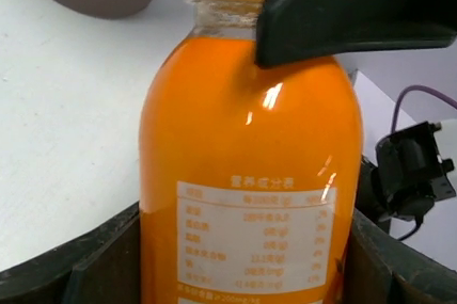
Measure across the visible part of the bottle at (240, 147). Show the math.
Actual size ≈ 5.8 cm
Edge pixels: (140, 147), (361, 147)
Apparent size = 361 - 140 = 221 px
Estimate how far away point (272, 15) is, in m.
0.080
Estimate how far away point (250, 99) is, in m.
0.096
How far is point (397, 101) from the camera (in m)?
0.724
